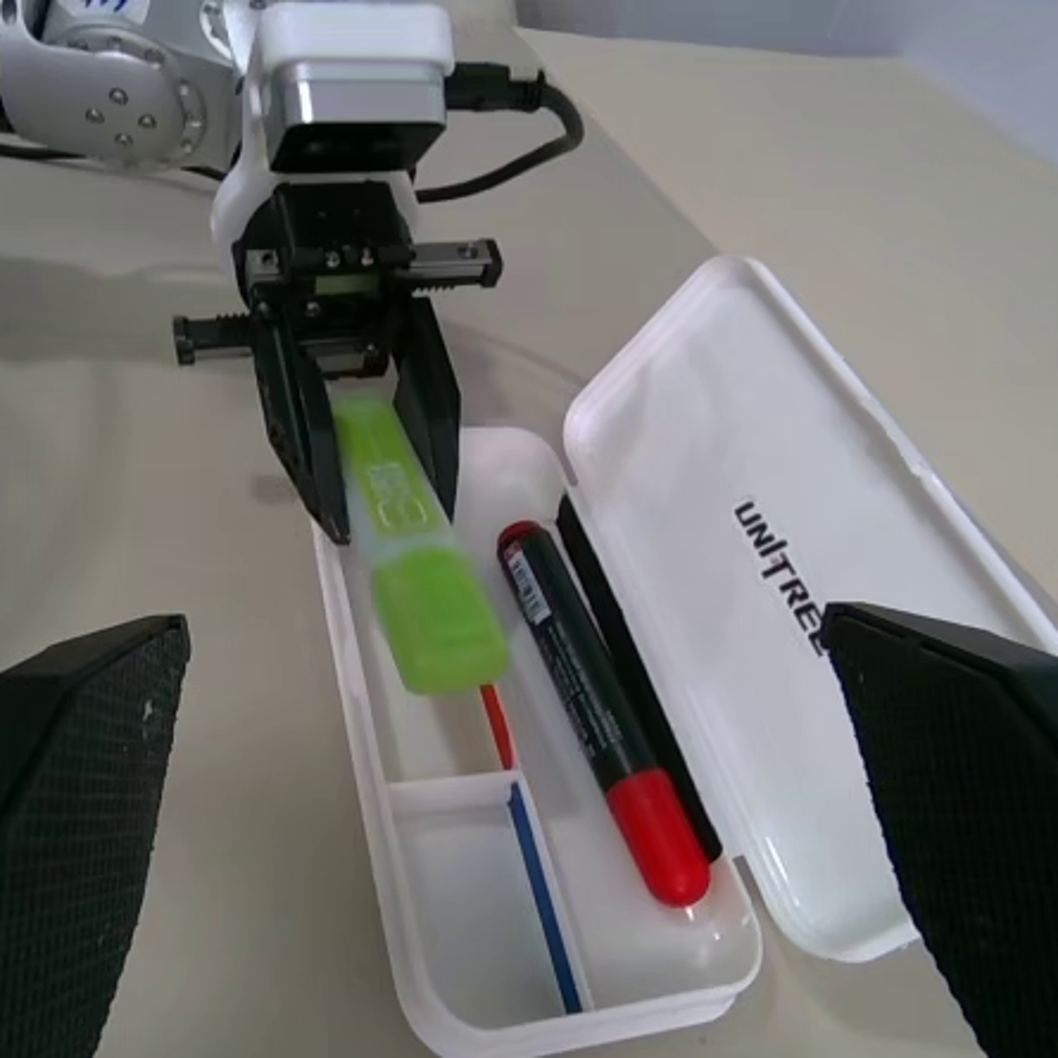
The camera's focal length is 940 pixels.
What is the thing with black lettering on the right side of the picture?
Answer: It is the open white lid of a pencil case.
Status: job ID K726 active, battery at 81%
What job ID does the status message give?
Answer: K726
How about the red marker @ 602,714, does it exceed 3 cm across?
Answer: nope
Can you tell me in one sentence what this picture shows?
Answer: A robot gripper holds a bright green highlighter over an open white pencil case with a marker inside, on a pale tabletop.
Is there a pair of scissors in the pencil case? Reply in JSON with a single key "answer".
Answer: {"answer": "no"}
